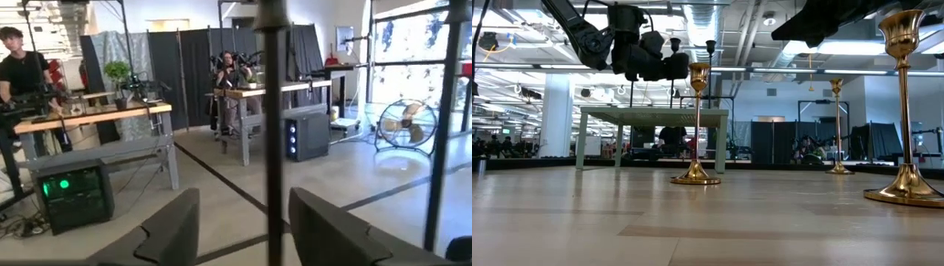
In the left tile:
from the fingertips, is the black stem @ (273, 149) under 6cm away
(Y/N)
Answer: Y
